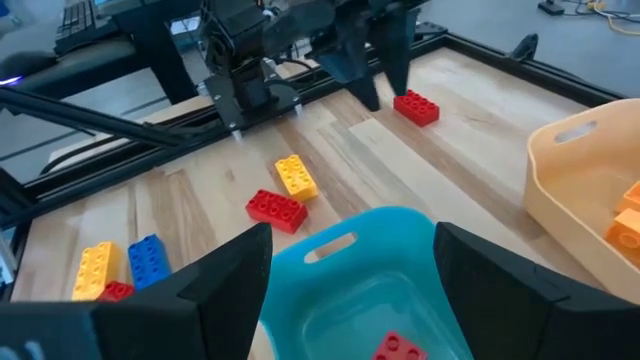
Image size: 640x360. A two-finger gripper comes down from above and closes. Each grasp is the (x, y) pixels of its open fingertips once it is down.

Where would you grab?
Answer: [[243, 211], [311, 221]]

